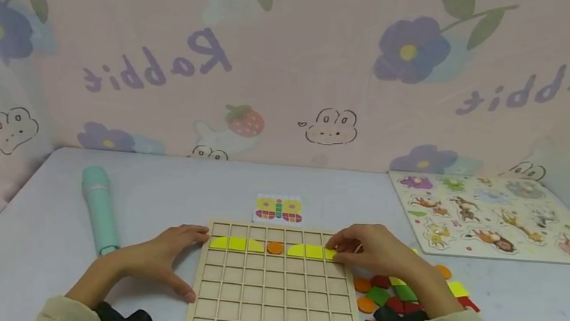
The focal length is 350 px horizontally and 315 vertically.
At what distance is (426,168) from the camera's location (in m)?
0.74

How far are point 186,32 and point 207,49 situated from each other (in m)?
0.04

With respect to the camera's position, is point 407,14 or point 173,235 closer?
point 173,235

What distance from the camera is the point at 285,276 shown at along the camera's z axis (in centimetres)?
49.4

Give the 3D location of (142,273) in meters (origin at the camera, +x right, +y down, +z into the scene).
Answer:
(-0.171, 0.151, 0.398)

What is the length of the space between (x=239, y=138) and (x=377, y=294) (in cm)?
37.7

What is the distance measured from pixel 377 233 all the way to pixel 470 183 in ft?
1.15

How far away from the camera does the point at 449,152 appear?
719 mm

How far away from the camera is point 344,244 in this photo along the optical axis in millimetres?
537

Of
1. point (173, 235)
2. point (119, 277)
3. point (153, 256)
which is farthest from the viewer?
point (173, 235)

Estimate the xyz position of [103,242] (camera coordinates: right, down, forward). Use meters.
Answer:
(-0.264, 0.132, 0.478)

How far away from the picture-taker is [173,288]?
1.414ft

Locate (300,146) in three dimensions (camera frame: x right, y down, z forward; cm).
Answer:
(2.8, -2.9, 68.7)

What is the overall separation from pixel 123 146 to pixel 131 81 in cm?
17.3

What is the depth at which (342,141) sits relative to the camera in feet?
2.24

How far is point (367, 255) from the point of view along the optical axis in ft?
1.55

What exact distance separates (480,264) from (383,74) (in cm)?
35.3

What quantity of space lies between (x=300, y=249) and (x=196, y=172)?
0.27 meters

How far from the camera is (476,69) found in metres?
0.59

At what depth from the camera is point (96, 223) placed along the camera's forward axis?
50.3 cm

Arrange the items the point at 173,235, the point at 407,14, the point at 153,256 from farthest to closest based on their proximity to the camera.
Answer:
the point at 407,14 > the point at 173,235 > the point at 153,256

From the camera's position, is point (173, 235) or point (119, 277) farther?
point (173, 235)

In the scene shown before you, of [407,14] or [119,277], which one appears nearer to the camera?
[119,277]
